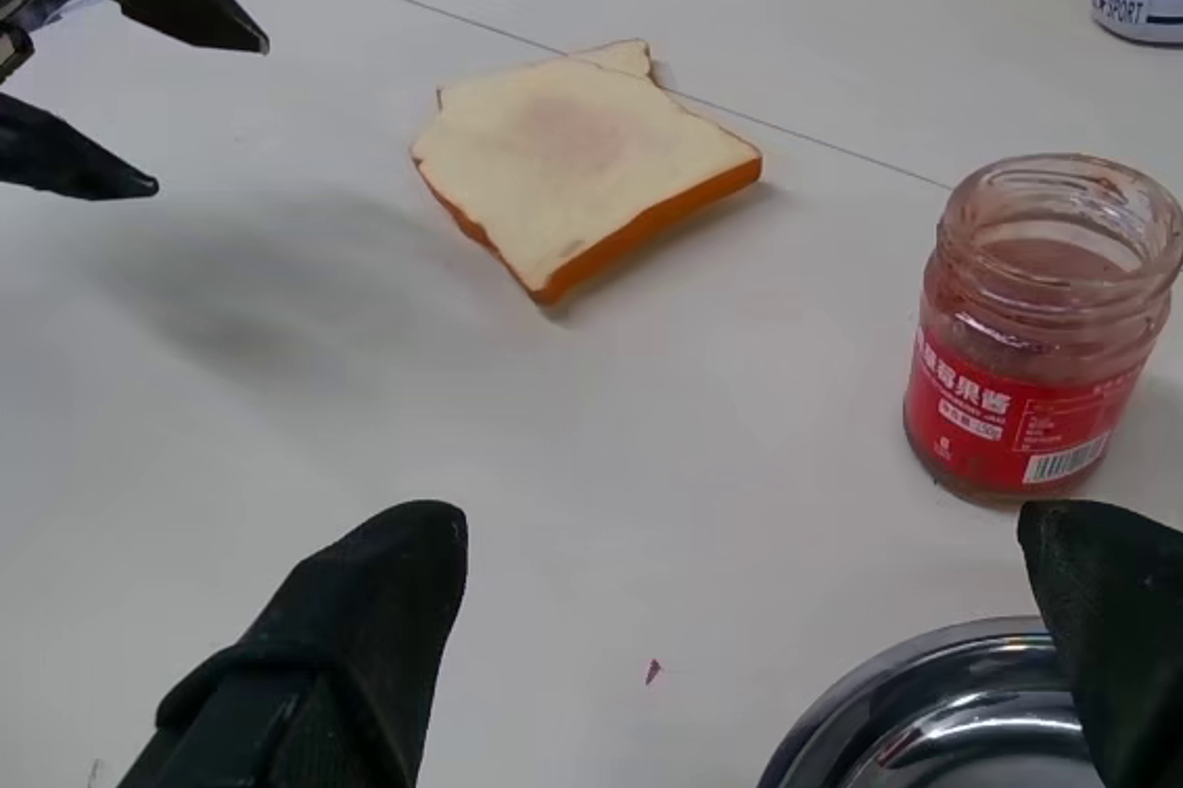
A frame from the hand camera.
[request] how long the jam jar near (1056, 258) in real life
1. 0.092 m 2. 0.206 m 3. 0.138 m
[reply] 1
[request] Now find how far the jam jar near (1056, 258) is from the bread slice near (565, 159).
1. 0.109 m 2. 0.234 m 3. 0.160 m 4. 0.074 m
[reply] 2
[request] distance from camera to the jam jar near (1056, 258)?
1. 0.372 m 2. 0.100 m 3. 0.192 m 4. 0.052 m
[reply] 3
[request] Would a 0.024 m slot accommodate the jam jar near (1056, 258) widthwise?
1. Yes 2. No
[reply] 2
